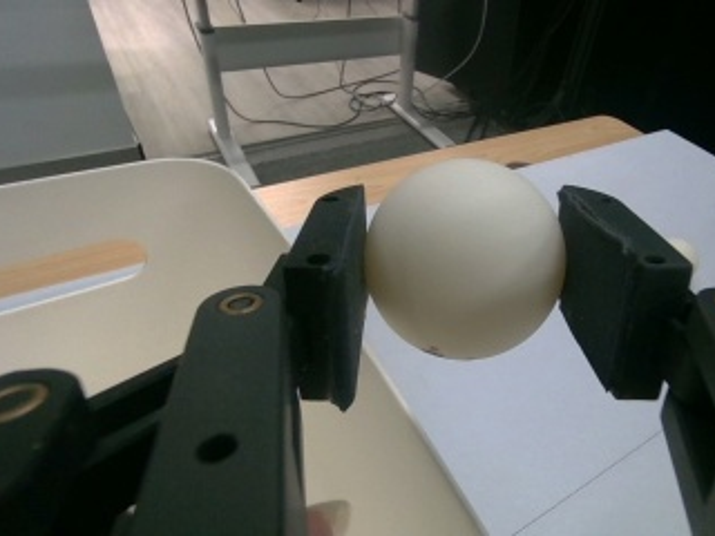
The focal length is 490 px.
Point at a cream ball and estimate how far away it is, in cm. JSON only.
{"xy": [465, 260], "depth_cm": 9.6}
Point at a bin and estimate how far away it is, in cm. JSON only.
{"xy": [92, 224], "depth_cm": 21.6}
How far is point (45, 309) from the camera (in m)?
0.227
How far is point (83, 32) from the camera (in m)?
1.356
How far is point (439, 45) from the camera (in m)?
2.059
